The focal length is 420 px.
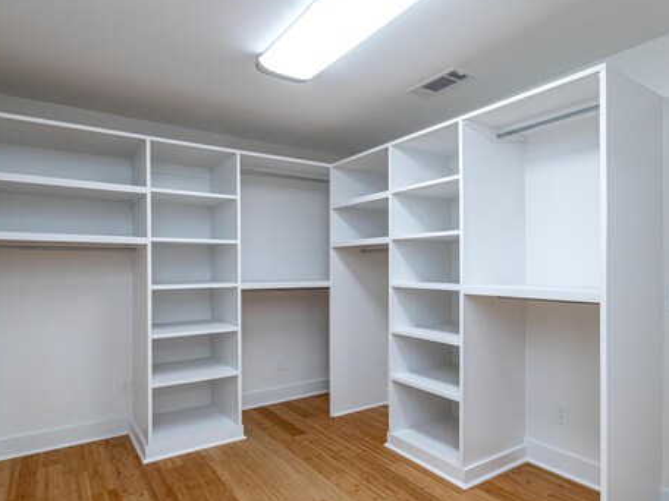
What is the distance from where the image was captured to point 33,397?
294cm

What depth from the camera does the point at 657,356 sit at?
216cm

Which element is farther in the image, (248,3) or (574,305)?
(574,305)

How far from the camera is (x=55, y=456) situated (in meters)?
2.86

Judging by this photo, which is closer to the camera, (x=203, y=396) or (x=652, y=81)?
(x=652, y=81)

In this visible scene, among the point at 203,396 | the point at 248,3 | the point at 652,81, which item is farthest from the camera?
the point at 203,396

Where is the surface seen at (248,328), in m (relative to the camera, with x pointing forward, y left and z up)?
(3.87, 0.79, -0.73)

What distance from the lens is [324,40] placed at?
214cm

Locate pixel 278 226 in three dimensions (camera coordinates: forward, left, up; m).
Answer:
(4.05, 0.54, 0.22)

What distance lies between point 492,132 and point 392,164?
701mm

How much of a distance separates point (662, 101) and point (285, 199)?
2889 millimetres

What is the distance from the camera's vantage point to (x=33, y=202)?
295cm

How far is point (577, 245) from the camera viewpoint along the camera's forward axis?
2544 mm

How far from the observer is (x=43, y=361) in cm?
299

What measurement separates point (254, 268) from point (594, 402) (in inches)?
110

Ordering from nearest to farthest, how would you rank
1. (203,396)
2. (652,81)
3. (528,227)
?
(652,81) → (528,227) → (203,396)

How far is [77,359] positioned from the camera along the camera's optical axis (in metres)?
3.11

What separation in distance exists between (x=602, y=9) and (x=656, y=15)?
0.30 meters

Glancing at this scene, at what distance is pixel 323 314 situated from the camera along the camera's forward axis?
4299 millimetres

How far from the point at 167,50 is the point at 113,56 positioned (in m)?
0.34

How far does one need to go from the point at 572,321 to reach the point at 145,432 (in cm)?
292

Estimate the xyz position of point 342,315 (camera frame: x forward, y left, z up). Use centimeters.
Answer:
(366, -7, -58)

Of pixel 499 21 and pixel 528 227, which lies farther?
pixel 528 227
